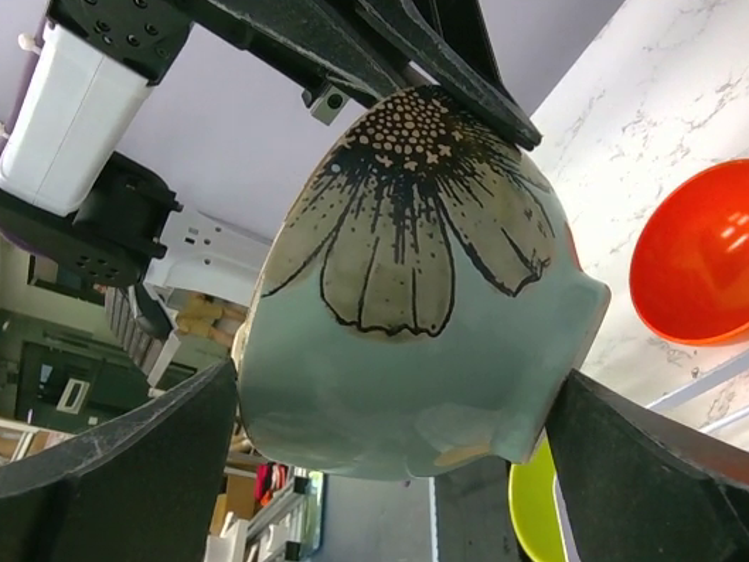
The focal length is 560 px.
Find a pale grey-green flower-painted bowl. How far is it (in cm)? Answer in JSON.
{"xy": [428, 309], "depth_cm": 11.8}
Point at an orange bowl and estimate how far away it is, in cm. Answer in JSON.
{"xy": [729, 254], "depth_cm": 33.5}
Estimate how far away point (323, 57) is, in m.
0.15
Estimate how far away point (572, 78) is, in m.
0.62
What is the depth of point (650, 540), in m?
0.09
